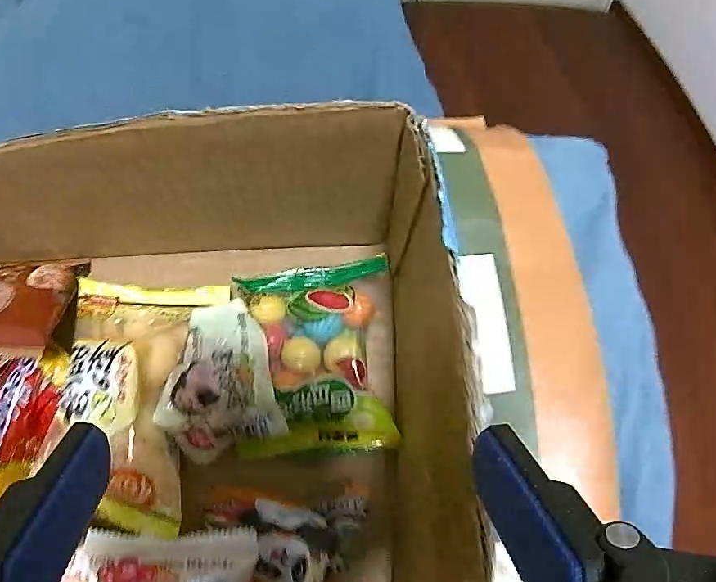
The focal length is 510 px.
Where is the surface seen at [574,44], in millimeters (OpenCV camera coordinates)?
(671, -725, 1298)

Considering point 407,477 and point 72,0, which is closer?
point 407,477

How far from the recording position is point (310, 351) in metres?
0.21

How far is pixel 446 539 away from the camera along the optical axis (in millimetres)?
141

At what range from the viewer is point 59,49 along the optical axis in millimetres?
744

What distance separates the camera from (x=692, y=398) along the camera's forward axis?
97.6 centimetres

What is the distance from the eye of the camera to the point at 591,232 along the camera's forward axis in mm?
282

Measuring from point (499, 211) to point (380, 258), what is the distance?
0.251 feet

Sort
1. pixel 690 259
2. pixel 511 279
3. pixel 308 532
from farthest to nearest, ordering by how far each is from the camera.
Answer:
pixel 690 259, pixel 511 279, pixel 308 532

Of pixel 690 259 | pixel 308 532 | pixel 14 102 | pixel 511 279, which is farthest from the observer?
pixel 690 259

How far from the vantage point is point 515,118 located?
1.18 m

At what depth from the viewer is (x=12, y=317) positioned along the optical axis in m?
0.20

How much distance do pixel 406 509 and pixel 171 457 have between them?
9.9 centimetres

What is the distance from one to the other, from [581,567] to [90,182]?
0.21 m

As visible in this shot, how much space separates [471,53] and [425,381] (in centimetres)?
130.4

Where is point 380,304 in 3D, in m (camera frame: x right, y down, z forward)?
(0.011, 0.006, 0.232)

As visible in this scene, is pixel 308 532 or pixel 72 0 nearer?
pixel 308 532

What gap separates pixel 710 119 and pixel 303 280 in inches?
59.96

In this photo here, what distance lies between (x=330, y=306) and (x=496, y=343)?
0.265ft

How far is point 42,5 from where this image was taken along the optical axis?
78.7 centimetres

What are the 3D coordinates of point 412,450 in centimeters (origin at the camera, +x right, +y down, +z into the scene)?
(2.2, 6.1, 18.8)

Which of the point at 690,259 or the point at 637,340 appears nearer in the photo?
the point at 637,340

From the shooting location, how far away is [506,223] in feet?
0.85
